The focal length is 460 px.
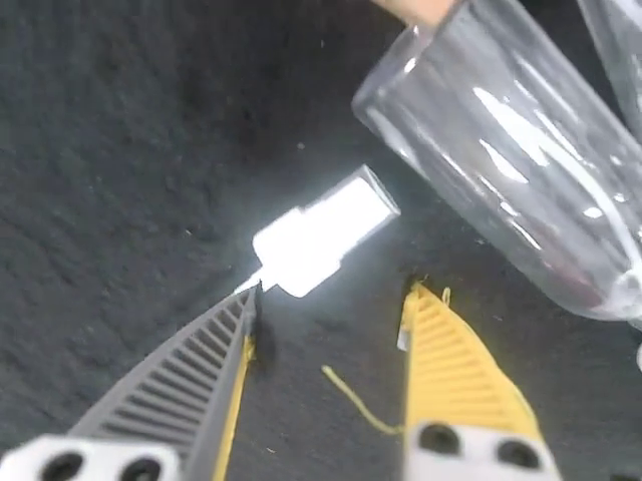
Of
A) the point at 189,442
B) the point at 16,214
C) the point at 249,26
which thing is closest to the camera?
the point at 189,442

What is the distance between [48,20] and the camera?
148 mm

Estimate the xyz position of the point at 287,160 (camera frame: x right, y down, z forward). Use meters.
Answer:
(-0.008, -0.025, 0.153)

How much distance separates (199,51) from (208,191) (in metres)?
0.046

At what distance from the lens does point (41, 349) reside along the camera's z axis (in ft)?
0.655

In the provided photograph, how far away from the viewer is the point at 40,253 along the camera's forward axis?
0.595ft

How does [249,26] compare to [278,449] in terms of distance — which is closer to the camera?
[249,26]

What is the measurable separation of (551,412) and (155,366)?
0.152 m

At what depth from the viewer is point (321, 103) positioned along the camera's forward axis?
14.5 centimetres

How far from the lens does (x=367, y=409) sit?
18.6cm

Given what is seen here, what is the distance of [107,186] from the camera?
0.546 ft

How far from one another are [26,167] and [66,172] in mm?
16

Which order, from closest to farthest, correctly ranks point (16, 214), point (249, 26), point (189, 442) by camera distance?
point (189, 442), point (249, 26), point (16, 214)

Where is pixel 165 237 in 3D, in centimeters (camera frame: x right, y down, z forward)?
(-5.4, 0.1, 17.1)

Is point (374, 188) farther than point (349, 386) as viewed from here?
No

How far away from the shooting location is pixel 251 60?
144 mm

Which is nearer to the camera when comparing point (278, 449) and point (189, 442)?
point (189, 442)

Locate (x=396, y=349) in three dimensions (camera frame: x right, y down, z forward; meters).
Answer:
(0.033, 0.043, 0.174)

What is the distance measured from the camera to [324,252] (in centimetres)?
15.3

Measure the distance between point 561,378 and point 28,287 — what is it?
0.211 meters

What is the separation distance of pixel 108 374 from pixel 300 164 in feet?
0.417

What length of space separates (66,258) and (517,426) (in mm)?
167

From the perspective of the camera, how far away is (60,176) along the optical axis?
6.61 inches
